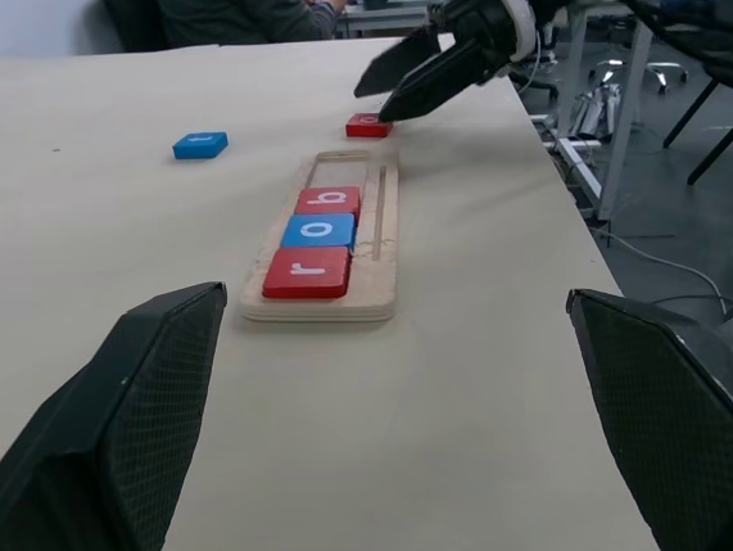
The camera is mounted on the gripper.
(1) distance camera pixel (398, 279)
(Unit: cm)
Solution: 21.8 centimeters.
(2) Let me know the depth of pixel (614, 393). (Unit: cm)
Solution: 8.5 centimeters.
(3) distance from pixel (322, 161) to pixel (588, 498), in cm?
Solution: 25.0 centimeters.
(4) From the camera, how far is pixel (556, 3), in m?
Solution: 0.296 meters.
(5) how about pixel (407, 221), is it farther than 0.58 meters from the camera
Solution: Nope.
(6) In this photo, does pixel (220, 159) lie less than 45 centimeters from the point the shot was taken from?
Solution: Yep.
